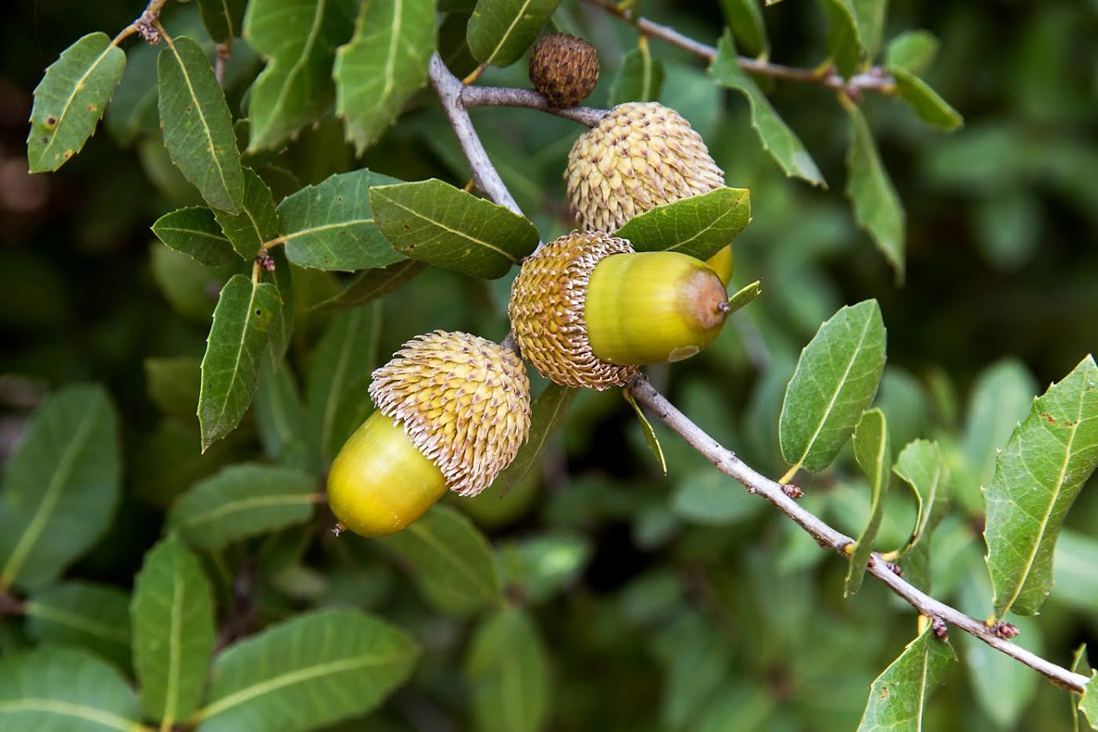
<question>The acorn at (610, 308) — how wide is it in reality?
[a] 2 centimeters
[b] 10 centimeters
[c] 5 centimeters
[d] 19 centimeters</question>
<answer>a</answer>
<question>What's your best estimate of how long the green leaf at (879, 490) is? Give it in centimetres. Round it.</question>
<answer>3 centimeters.</answer>
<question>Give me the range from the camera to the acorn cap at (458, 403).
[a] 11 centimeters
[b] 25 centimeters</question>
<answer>b</answer>
